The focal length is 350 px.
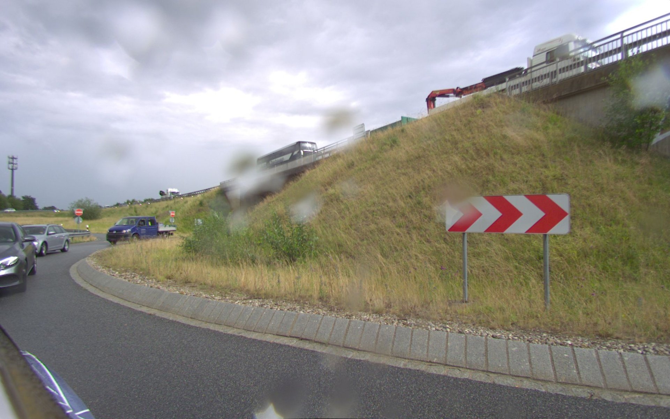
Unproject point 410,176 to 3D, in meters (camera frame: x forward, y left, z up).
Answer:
(11.95, -2.79, 1.06)

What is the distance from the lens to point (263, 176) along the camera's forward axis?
1683 inches

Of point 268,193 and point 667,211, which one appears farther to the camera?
point 268,193

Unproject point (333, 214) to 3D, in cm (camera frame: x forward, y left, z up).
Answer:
(1275, -14, -21)

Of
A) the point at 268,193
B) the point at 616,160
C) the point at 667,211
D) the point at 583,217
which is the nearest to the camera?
the point at 583,217

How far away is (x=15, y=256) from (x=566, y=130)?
48.2ft

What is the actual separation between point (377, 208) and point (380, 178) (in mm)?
3091

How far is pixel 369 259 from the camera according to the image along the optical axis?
818 centimetres

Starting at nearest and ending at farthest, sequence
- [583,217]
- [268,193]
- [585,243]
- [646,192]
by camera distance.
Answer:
1. [583,217]
2. [585,243]
3. [646,192]
4. [268,193]

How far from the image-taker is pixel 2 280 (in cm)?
677

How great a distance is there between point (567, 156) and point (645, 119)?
210cm

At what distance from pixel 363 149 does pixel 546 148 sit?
31.1 ft

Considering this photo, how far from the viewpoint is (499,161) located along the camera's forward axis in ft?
32.7

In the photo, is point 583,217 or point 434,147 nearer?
point 583,217

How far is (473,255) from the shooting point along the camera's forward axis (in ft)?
23.7

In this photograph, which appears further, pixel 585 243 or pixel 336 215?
pixel 336 215

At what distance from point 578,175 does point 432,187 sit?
3.61m

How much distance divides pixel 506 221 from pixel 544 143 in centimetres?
714

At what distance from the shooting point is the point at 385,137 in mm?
19662

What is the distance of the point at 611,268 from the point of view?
6208 millimetres

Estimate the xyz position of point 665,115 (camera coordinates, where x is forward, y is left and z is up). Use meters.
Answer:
(8.94, -8.62, 2.32)

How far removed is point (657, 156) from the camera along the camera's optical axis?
9313 millimetres

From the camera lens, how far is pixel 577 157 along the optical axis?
31.3ft
